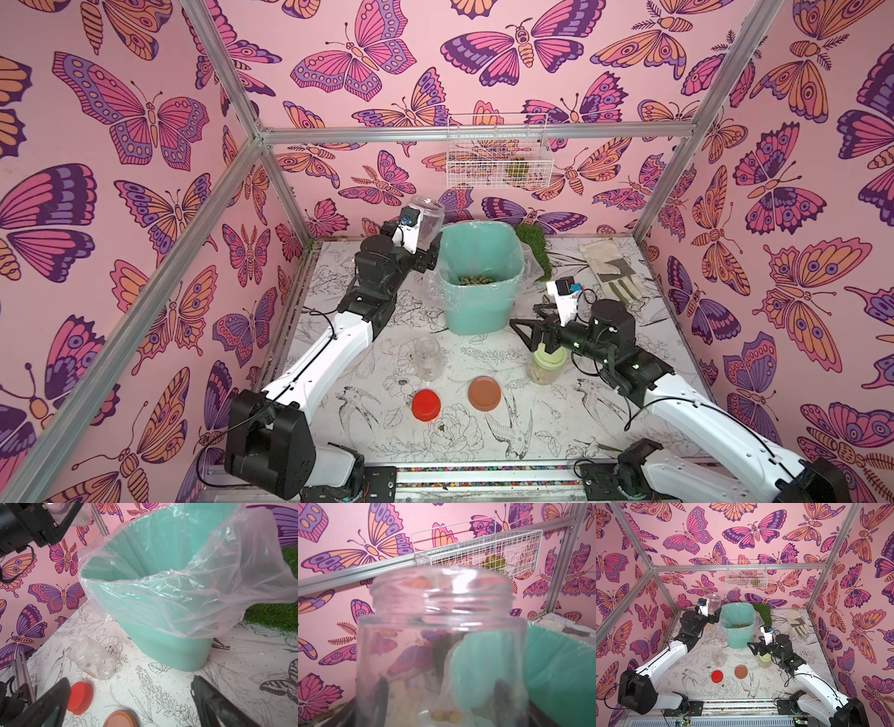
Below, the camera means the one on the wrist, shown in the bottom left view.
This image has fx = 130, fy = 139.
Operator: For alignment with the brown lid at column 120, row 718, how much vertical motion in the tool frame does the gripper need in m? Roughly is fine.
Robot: Down by 0.22 meters.
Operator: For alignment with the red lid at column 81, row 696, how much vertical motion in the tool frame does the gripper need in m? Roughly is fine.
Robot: Down by 0.24 meters.
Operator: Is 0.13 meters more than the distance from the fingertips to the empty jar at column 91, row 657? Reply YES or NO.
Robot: NO.
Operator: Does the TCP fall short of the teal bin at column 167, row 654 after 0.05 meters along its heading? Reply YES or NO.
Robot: YES.
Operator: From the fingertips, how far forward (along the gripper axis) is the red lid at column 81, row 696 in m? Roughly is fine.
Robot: Approx. 0.14 meters.
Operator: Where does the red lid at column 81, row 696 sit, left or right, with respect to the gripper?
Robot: Left.
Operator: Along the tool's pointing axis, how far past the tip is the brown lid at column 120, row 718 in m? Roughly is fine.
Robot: Approx. 0.08 meters.
